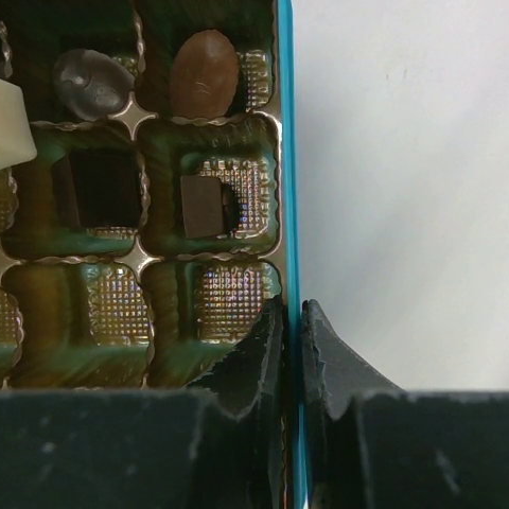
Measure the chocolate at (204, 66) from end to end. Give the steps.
True size: about 2.9 cm
Endpoints: (204, 31), (204, 118)
Size in the image = 118 - 31 = 87 px
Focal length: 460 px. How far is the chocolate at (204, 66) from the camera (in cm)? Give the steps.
Distance = focal length * true size / size in the image = 460 * 2.9 / 87 = 15.3 cm
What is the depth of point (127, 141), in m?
0.168
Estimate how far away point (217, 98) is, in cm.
16.3
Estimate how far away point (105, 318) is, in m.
0.178
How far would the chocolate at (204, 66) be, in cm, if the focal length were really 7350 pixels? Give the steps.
Distance = focal length * true size / size in the image = 7350 * 2.9 / 87 = 245.0 cm
